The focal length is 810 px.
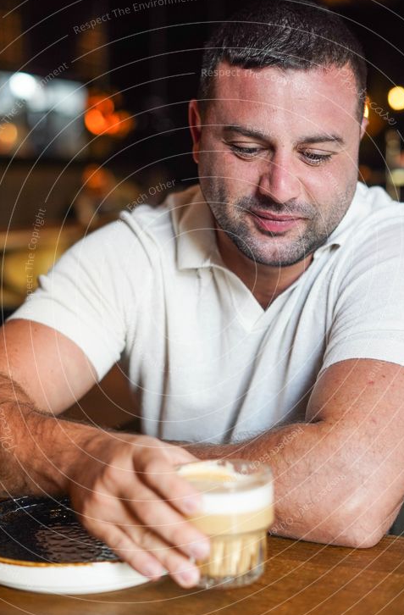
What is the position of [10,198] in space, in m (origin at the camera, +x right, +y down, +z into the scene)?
(-0.77, -0.44, 3.26)

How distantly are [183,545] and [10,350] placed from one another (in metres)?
0.45

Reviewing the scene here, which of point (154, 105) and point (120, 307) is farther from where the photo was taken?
point (154, 105)

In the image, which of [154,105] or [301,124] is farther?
[154,105]

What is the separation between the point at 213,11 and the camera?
368 centimetres

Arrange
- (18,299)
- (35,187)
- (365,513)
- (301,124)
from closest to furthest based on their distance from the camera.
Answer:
(365,513)
(301,124)
(18,299)
(35,187)

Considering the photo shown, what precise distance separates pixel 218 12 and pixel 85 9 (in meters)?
0.61

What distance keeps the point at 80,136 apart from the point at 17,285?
97 cm

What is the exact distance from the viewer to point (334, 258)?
88 centimetres

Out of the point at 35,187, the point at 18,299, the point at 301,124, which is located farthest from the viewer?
the point at 35,187

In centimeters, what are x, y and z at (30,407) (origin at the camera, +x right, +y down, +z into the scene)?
(-16, 9, 75)

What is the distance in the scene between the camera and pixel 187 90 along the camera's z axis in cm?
394

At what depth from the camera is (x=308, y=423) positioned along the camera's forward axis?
0.67 meters

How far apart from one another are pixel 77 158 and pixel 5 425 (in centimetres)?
295

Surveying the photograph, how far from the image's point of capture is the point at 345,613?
0.50 meters

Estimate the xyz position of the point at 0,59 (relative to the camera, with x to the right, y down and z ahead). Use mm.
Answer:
(-753, -926, 3015)

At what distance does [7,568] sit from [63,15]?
10.8ft

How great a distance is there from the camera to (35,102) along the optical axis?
3.24m

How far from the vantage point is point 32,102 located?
322cm

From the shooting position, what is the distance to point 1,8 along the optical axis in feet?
10.2

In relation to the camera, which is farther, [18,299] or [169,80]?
[169,80]

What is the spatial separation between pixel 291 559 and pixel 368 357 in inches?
8.5

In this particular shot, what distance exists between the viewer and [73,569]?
0.50 meters
